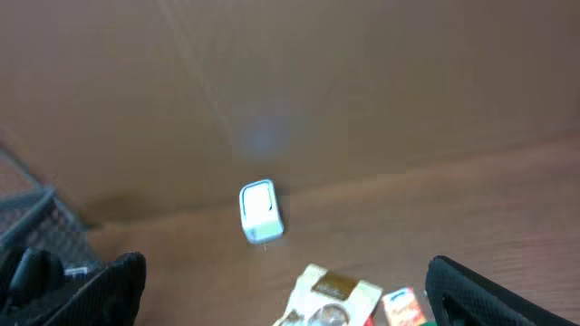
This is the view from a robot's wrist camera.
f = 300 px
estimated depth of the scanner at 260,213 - 697 millimetres.
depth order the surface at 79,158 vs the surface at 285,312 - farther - The surface at 79,158.
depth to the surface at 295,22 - 576 millimetres.
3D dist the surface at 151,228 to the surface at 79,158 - 296 millimetres.
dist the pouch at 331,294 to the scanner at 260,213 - 250 millimetres.
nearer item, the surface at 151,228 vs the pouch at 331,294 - The pouch at 331,294.
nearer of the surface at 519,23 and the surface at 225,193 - The surface at 519,23.
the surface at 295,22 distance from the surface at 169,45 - 278 millimetres.
